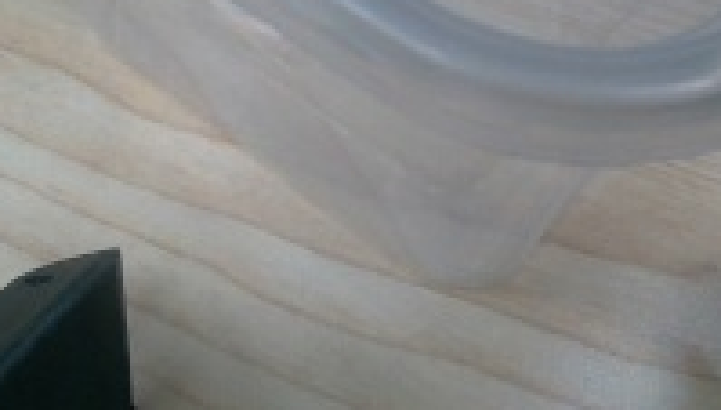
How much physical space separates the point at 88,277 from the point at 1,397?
0.020 metres

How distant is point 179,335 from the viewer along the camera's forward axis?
4.14 inches

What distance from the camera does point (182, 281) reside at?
0.359ft

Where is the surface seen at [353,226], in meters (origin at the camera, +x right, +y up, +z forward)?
(-0.001, -0.003, 0.114)

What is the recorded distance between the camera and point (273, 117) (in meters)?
0.124

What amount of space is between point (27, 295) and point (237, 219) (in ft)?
0.134

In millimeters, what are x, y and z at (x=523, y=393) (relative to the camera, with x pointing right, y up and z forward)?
(21, -24, 100)

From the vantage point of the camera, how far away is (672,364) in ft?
0.335

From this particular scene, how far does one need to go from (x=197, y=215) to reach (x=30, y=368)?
0.049m

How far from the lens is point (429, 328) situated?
105 mm

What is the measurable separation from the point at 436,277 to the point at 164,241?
39mm

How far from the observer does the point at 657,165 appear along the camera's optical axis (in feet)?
0.390

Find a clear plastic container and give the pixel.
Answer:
(461, 30)

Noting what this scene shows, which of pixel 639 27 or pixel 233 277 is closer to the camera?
pixel 233 277

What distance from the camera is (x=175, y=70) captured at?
13.0cm

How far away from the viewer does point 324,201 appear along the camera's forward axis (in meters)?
0.116

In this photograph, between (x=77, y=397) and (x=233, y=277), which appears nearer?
(x=77, y=397)
